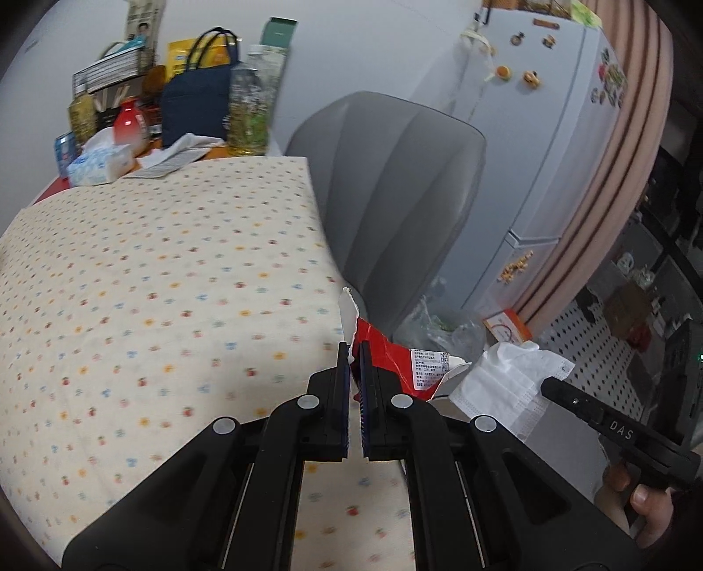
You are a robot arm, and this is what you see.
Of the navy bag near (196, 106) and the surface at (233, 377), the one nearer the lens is the surface at (233, 377).
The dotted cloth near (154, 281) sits 21 cm from the camera.
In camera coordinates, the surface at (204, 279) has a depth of 23 cm.
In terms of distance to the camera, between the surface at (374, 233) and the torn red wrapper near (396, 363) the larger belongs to the surface at (374, 233).
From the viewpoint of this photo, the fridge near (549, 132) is 57 cm away.
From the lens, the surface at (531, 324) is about 119 cm away.
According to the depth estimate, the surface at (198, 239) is 27 cm from the camera.
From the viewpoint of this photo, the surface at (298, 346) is 20 cm away.
